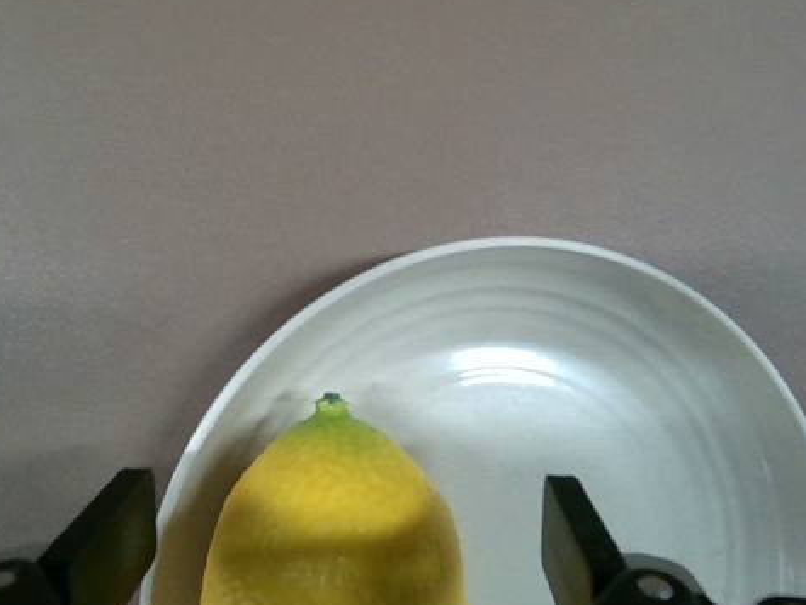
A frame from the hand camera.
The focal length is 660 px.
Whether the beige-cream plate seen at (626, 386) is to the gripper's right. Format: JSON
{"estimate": true}

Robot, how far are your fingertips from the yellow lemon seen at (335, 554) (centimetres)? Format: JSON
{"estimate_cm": 3.1}

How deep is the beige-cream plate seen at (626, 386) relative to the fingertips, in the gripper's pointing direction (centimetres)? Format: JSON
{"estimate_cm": 3.6}

